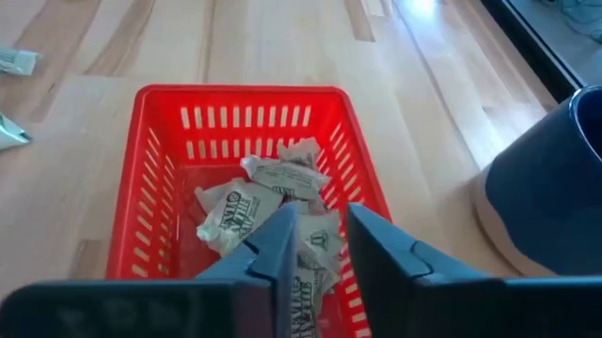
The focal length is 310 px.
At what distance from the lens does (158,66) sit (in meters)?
0.243

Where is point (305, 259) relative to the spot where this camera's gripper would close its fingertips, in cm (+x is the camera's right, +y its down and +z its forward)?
(-0.8, 2.7, 4.2)

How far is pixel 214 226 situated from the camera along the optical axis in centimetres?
15.3

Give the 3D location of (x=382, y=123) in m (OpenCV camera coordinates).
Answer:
(0.068, -0.036, 0.250)

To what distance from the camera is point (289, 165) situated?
0.182m

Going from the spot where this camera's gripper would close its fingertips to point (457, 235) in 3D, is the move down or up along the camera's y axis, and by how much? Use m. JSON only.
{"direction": "down", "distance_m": 0.027}

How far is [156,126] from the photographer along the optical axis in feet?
0.525

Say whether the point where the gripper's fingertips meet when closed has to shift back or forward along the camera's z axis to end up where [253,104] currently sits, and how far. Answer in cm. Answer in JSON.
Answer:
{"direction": "forward", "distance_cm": 6.3}

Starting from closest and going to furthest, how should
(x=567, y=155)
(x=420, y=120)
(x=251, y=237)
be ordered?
1. (x=251, y=237)
2. (x=567, y=155)
3. (x=420, y=120)

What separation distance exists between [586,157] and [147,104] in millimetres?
214

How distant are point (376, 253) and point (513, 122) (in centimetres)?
27.6

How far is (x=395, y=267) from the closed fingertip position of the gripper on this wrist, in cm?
4.2

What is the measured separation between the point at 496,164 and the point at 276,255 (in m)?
0.195

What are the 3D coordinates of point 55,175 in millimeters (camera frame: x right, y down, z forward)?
(-144, 5, 179)

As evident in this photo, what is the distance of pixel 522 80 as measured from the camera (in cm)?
32.3

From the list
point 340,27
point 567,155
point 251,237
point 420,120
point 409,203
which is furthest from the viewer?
point 340,27

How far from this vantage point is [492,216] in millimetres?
196

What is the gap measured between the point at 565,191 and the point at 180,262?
0.662 feet

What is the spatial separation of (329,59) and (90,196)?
0.719 feet

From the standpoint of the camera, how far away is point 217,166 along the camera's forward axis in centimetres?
19.6

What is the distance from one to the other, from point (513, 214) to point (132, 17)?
0.333 m

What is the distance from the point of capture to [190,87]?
160 mm

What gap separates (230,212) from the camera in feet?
0.536

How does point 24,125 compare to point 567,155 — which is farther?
point 24,125

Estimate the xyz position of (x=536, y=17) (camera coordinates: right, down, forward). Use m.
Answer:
(1.829, -1.153, 2.332)

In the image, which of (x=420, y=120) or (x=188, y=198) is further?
(x=420, y=120)

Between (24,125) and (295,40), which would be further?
(295,40)
